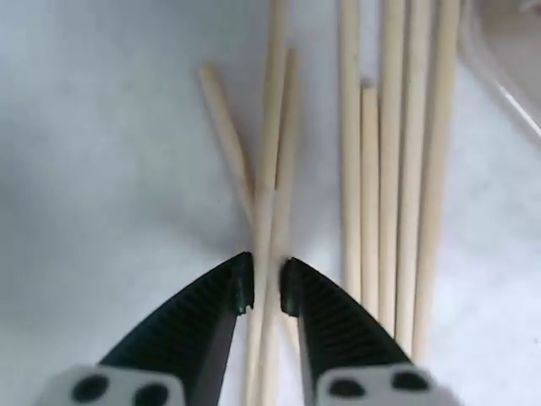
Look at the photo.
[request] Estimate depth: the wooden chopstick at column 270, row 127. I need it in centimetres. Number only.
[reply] 13.3
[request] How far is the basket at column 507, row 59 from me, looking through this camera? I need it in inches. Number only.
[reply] 5.0
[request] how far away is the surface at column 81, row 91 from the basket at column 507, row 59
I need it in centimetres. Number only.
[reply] 14.1
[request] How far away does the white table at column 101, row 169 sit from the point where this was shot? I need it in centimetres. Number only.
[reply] 13.6
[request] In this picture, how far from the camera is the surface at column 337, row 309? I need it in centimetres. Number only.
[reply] 10.4
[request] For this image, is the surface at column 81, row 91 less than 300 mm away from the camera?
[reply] yes
